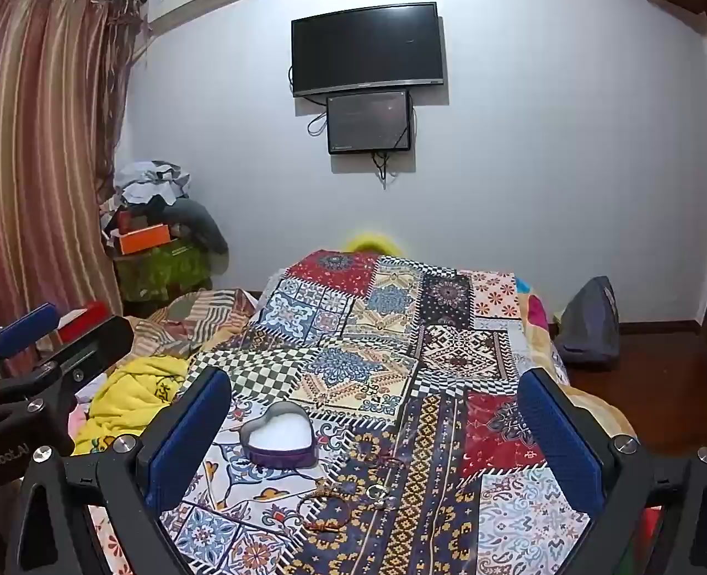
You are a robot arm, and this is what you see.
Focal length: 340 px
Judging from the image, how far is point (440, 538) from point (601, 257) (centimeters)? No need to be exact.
roughly 171 centimeters
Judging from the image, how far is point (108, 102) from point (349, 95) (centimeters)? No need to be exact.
roughly 165 centimeters
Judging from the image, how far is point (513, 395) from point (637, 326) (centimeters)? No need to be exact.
roughly 173 centimeters
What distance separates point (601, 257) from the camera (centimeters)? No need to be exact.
roughly 142 centimeters
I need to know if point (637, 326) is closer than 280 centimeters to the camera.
yep
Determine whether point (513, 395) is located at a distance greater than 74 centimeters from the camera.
nope
